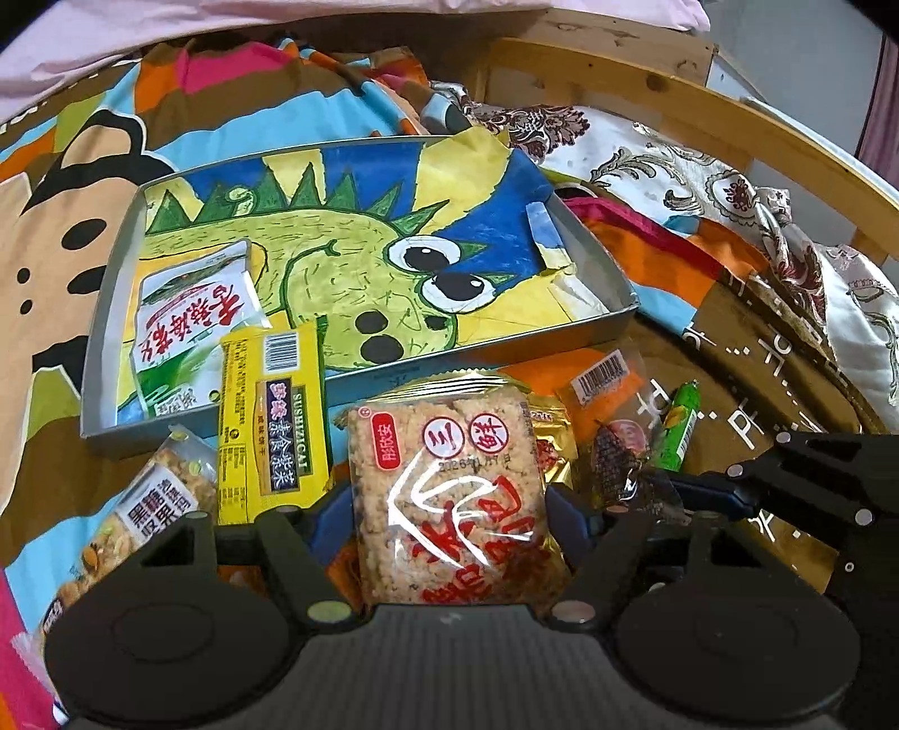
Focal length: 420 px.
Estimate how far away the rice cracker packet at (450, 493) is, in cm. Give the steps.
Real size ≈ 6.6 cm
Edge pixels: (354, 507), (543, 481)
Apparent size = √((543 - 354)² + (507 - 481)²) = 191 px
Distance = focal length × real size / apparent size = 420 × 6.6 / 191 = 14.5 cm
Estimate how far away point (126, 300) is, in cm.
23.2
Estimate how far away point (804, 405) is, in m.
0.218
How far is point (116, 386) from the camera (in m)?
0.202
